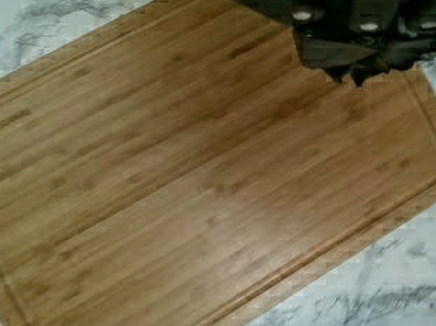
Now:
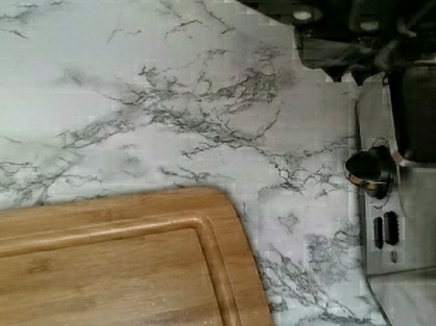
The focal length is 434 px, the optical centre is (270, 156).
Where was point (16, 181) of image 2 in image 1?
out of view
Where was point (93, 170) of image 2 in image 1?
out of view
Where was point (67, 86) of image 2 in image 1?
out of view
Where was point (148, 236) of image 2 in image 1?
out of view
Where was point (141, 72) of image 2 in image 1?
out of view
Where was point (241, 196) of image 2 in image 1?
out of view
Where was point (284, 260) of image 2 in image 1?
out of view
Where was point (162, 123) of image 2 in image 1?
out of view
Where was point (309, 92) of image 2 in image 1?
out of view
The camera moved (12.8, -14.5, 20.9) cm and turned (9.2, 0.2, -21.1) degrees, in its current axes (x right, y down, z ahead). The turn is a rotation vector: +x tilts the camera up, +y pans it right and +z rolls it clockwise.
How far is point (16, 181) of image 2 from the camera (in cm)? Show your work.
In image 1: out of view, so can't triangulate
Estimated depth ≈ 25.8 cm
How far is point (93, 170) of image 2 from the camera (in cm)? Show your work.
In image 1: out of view, so can't triangulate
Estimated depth ≈ 26.6 cm
